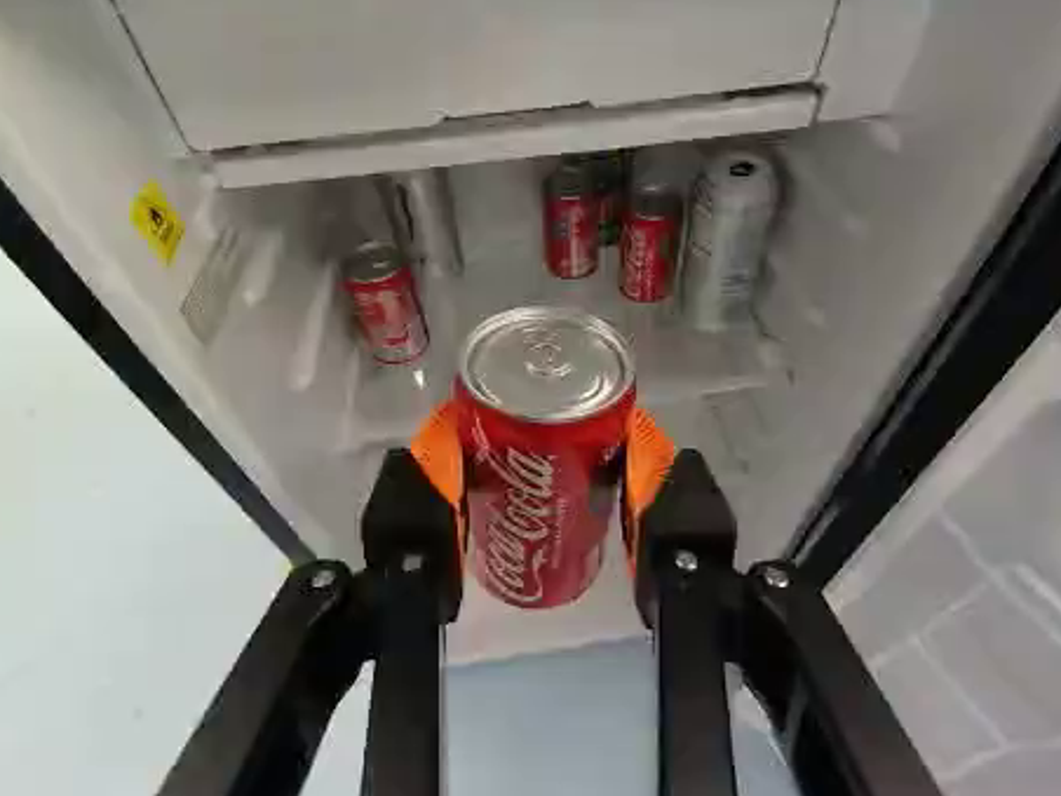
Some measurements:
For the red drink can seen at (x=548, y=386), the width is 1.5 inches.
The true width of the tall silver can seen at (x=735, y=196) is 2.4 inches.
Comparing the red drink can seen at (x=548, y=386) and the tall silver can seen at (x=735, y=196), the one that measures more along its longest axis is the tall silver can.
